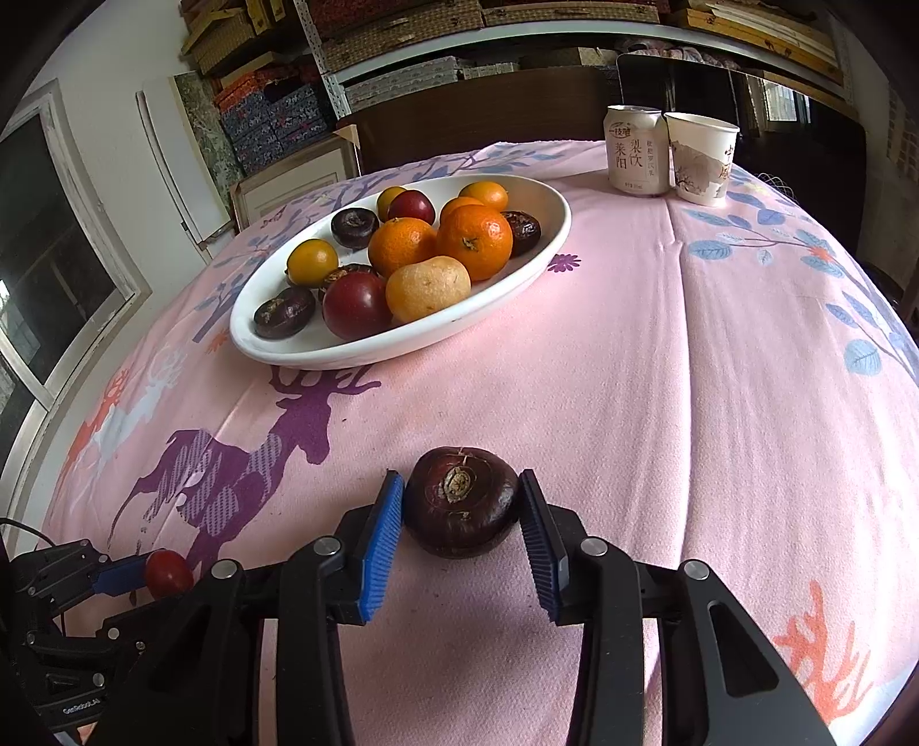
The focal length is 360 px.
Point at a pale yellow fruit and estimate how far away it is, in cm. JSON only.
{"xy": [423, 288], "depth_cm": 15.8}
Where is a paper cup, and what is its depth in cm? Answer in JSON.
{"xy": [703, 143], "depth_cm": 18.9}
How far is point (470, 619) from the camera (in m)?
0.10
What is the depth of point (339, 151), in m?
0.94
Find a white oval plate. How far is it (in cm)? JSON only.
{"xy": [445, 322], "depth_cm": 14.8}
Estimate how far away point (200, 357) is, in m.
0.27
